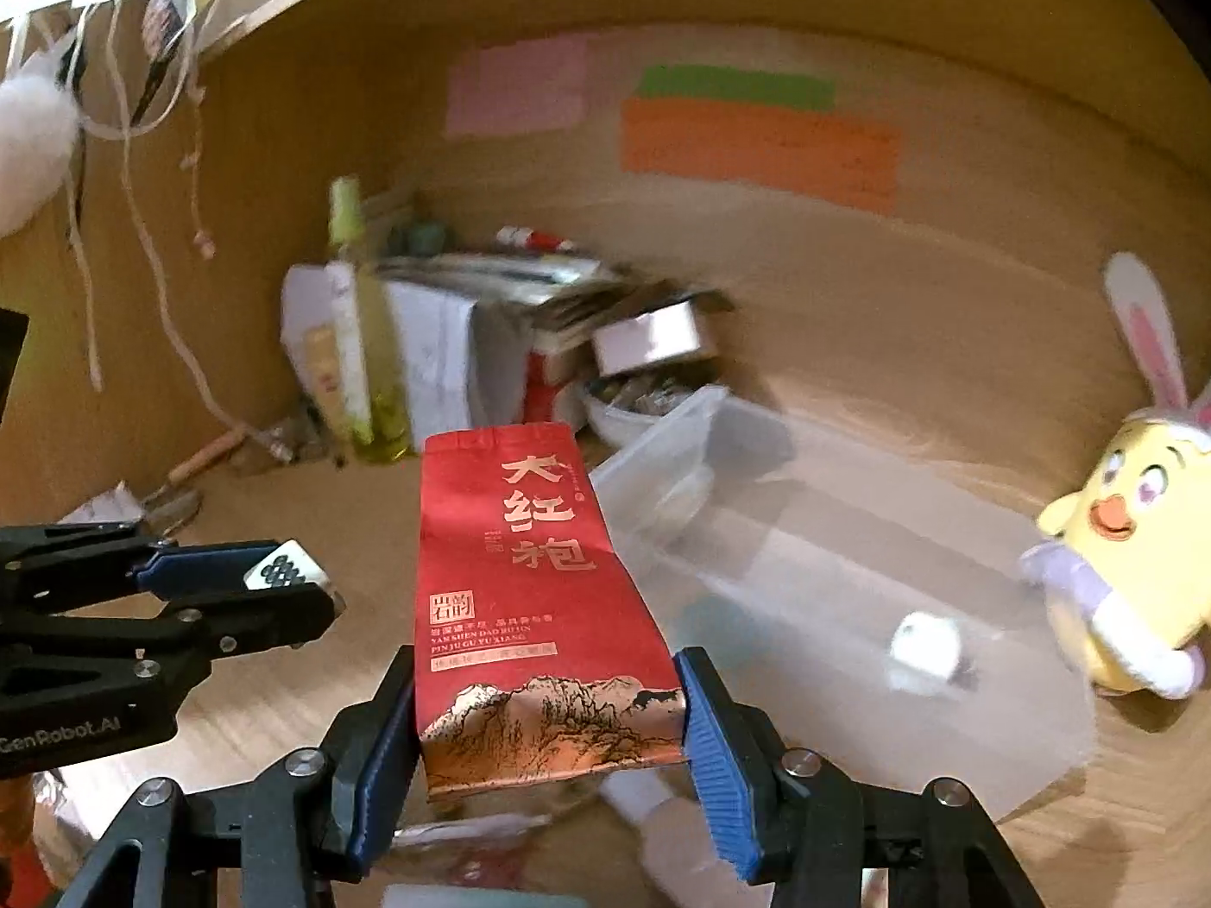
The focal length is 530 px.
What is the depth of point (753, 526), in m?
0.329
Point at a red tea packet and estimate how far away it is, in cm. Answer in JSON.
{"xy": [545, 673], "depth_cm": 10.1}
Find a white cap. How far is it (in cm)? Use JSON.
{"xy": [632, 791], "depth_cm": 17.9}
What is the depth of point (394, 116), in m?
0.407
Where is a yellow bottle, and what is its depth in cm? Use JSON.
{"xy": [373, 389], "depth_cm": 36.5}
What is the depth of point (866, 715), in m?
0.202
